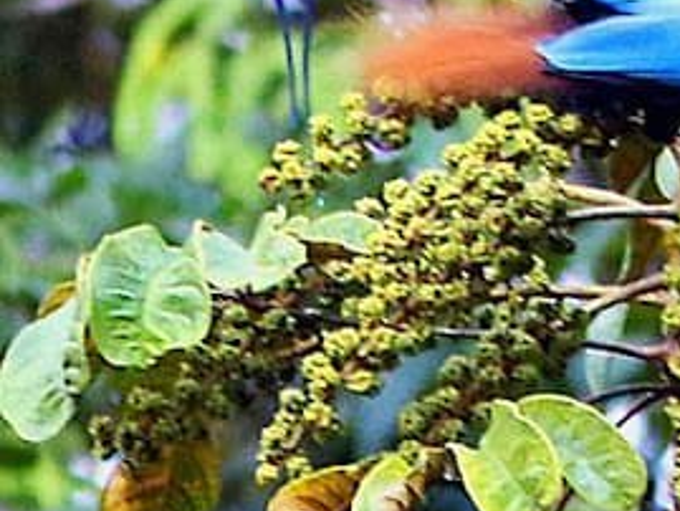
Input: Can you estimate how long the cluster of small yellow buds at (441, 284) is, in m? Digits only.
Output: 0.29
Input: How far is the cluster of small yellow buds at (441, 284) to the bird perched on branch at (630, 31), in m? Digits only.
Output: 0.25
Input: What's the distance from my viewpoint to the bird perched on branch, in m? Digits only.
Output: 2.77
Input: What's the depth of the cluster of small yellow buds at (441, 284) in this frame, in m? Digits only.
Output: 2.62
